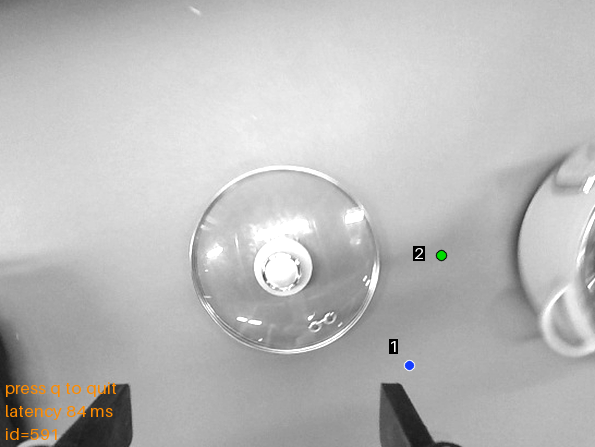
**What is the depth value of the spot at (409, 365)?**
0.541 m

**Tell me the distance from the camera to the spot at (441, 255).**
0.526 m

